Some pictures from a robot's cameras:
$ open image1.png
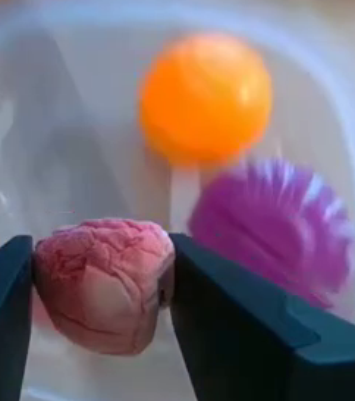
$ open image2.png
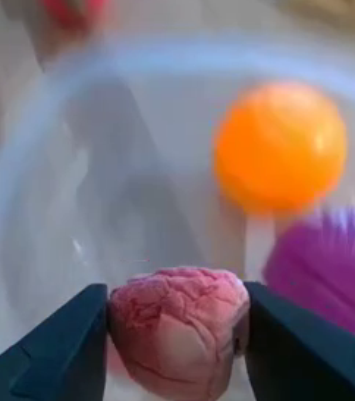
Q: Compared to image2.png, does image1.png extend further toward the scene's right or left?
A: Right
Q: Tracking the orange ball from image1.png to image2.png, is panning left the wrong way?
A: Yes
